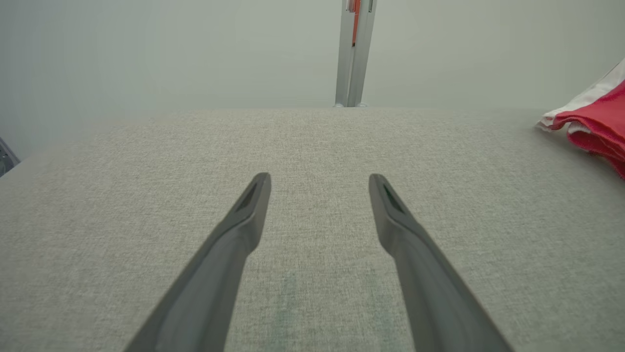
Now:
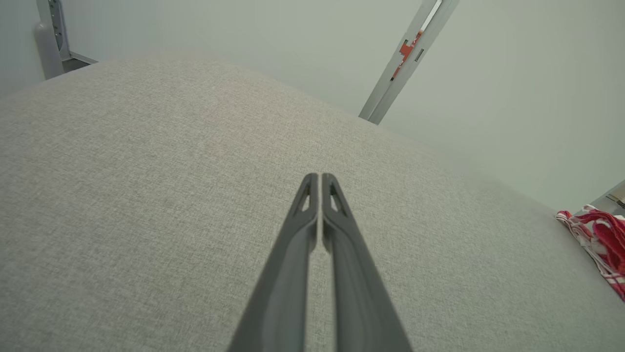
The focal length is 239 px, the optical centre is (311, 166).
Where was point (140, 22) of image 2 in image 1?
[73, 108]
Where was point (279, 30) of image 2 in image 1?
[207, 49]
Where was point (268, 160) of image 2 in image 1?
[185, 249]
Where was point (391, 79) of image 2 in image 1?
[353, 44]
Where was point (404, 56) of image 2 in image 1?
[355, 13]
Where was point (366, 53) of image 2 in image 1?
[311, 28]
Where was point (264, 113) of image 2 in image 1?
[183, 167]
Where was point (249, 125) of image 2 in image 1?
[159, 199]
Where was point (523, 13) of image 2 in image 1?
out of view
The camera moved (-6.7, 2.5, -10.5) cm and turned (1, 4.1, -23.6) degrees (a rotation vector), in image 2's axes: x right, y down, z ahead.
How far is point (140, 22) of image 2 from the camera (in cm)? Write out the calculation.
In image 1: (73, 108)
Lens distortion: too large to triangulate
Depth by eye ≈ 68.6 cm
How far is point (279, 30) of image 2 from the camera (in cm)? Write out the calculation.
In image 1: (207, 49)
Lens distortion: small
Corrected for the turn = (207, 49) rotated by (-1, -4.1, 23.6) degrees = (244, 15)
Shift in x = 244 - 279 = -35 px
Pixels from centre = 244 - 311 = -67 px
Depth = (focal length · move right - pixels from centre · move ahead) / shift = (239 · (-6.7) - (-67) · (-10.5)) / (-35) = (-1601.3 - 703.5) / (-35) = -2304.8 / (-35) = 65.9 cm
